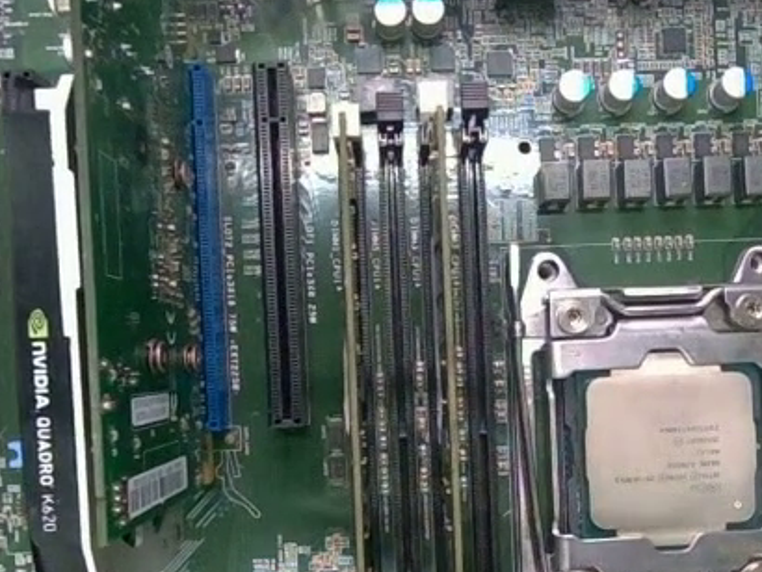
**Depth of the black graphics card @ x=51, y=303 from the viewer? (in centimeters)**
11.9 centimeters

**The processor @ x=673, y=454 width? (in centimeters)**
4.4 centimeters

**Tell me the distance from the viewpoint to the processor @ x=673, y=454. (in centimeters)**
18.5 centimeters

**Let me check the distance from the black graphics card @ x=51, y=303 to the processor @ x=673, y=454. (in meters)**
0.143 meters

